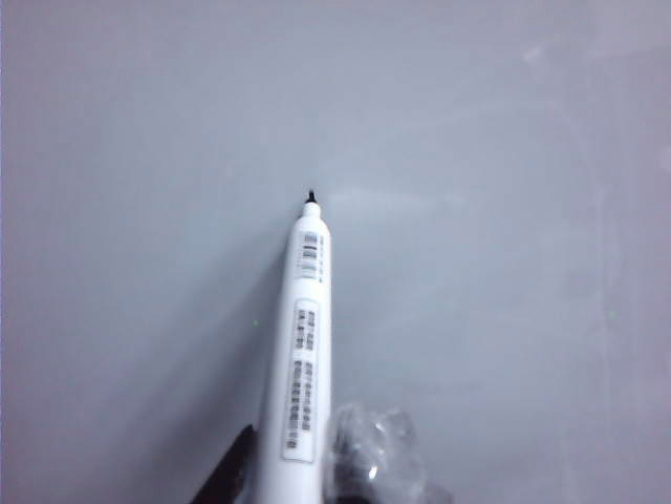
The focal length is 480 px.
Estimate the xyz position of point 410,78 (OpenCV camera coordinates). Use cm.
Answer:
(2.1, -5.3, 14.8)

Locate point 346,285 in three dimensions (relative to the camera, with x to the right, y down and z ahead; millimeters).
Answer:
(2, 13, 178)

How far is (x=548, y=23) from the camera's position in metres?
0.136

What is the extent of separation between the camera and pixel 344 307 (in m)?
0.181

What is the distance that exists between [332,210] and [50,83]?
0.354 feet

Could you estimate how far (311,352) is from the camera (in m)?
0.110

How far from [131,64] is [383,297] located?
119 millimetres

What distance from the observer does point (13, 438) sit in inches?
8.68

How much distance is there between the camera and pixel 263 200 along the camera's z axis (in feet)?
0.564

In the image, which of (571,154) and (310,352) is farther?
(571,154)

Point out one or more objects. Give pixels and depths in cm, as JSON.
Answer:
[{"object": "marker pen", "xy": [301, 336], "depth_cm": 11.3}]

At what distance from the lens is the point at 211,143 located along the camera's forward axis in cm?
16.8

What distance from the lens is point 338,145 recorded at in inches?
6.32

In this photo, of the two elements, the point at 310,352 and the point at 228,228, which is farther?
the point at 228,228

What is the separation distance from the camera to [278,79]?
0.512 ft

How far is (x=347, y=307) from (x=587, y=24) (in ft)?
0.386

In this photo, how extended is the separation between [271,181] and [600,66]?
0.108 meters

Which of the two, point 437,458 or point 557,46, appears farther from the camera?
point 437,458
